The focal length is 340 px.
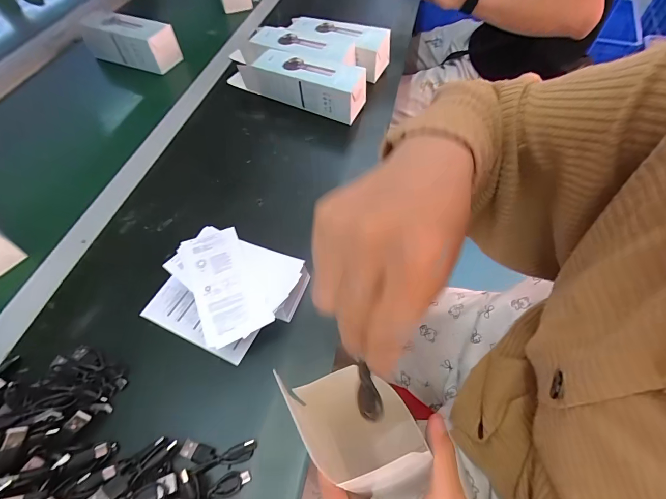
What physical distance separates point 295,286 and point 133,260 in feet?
0.650

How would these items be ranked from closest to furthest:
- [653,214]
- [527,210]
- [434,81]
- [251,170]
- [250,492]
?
1. [653,214]
2. [250,492]
3. [527,210]
4. [251,170]
5. [434,81]

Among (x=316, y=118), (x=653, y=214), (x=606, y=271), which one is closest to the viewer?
(x=653, y=214)

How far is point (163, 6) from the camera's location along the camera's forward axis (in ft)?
2.712

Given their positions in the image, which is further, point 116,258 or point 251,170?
point 251,170

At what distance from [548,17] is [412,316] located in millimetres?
746

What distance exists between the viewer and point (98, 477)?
9.91 inches

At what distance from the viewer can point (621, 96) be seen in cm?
22.6

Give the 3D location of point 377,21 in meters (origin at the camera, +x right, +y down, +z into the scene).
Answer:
(0.154, -0.790, 1.168)

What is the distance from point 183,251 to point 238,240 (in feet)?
0.182

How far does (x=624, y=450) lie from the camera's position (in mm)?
208

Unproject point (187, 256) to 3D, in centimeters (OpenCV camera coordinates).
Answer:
(-14.7, 0.7, 34.0)

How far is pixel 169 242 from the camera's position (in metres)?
0.397

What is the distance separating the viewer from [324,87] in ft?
1.570

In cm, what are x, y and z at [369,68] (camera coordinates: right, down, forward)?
(6.0, -29.8, 55.5)

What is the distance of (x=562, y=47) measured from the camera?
2.614ft

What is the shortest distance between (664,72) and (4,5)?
59.83 inches

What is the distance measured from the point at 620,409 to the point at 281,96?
1.758 ft

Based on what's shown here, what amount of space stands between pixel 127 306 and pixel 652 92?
0.468 meters

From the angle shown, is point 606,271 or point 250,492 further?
point 250,492

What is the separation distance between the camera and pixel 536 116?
0.271 meters

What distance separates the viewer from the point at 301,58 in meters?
0.508

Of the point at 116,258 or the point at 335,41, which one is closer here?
the point at 116,258
